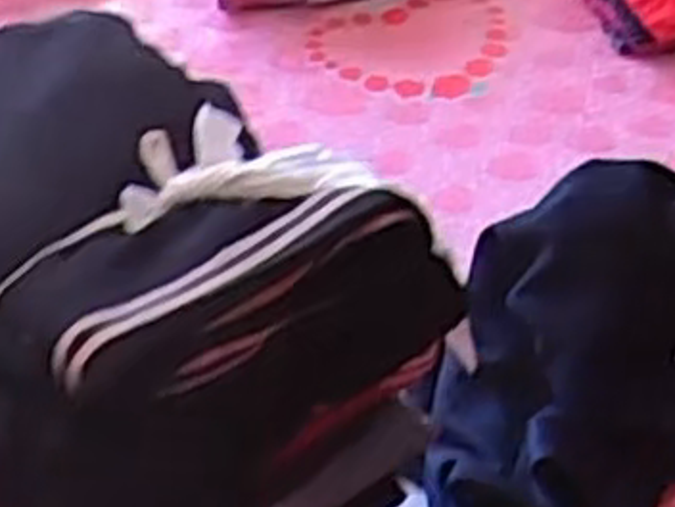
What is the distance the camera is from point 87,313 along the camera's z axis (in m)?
0.563

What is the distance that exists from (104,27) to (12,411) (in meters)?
0.251

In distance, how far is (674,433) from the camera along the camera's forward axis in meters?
0.860

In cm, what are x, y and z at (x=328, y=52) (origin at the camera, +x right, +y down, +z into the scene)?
(-1.0, -19.1, 126.1)

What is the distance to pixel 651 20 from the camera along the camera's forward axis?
1243 millimetres

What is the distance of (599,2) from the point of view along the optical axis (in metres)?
1.307

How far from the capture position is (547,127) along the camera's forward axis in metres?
1.172

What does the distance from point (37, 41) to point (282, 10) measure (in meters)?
0.646

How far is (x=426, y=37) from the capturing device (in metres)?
1.283

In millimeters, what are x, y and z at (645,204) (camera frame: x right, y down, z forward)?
(204, -33, 918)

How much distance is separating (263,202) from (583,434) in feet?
1.085

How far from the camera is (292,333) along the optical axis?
606 millimetres

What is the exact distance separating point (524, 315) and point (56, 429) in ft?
1.403

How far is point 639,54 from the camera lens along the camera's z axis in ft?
4.107

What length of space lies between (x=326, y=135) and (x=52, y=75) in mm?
535

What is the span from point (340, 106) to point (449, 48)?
0.436 ft

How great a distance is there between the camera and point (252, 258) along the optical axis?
1.952 ft

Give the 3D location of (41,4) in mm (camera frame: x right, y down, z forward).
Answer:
(-307, -259, 1336)
